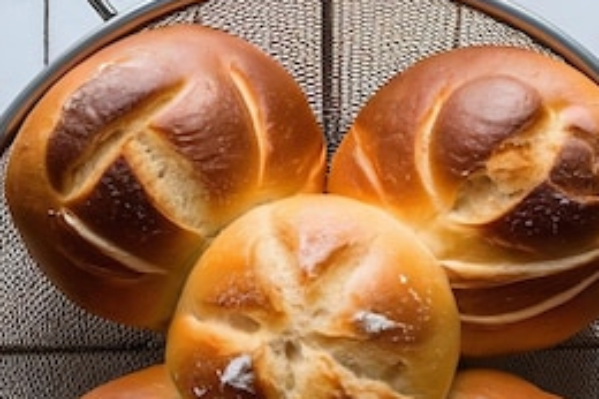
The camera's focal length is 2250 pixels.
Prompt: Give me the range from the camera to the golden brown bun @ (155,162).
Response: It's about 70.4 cm away.

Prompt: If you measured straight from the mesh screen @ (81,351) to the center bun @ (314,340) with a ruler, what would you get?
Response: It's about 12.3 cm.

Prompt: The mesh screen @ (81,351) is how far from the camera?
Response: Estimated at 77.5 cm.

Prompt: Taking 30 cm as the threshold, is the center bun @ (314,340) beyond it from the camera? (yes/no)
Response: Yes.

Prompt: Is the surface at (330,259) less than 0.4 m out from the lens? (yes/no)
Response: No.

